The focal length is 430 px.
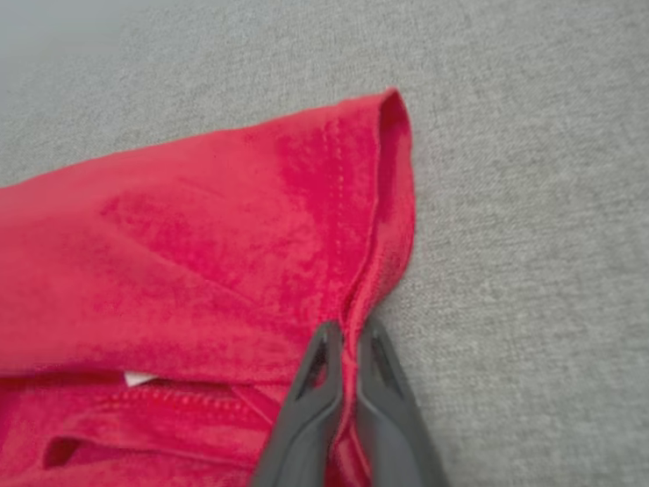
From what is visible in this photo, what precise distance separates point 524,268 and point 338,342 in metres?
0.045

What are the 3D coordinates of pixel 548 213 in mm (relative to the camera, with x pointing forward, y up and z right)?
(100, 7, 52)

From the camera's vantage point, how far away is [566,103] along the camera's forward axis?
0.386 feet

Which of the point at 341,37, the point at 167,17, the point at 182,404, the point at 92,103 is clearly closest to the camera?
the point at 182,404

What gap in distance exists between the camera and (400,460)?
0.198 ft

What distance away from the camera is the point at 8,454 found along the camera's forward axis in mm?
108

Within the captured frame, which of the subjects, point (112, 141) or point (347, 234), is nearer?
point (347, 234)

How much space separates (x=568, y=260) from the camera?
0.092 metres

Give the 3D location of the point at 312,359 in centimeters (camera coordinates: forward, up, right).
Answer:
(8.2, -2.2, -0.2)

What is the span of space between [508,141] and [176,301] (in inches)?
3.72

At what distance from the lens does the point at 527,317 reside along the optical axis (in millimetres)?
88

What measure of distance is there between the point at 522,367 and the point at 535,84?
0.084 meters

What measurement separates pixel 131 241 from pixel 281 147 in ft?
0.156

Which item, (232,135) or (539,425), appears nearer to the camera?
(539,425)

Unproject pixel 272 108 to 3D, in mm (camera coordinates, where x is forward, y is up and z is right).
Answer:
(157, 46, -18)

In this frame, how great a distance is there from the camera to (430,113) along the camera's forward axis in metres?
0.131

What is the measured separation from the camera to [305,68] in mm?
168

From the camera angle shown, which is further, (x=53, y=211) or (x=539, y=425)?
(x=53, y=211)

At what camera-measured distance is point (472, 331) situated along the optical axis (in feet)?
0.294

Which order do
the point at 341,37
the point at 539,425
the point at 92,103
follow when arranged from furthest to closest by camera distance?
the point at 92,103, the point at 341,37, the point at 539,425

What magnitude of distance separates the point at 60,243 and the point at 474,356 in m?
0.109

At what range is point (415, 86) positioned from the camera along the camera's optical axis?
0.140 metres

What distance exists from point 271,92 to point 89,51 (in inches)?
6.26
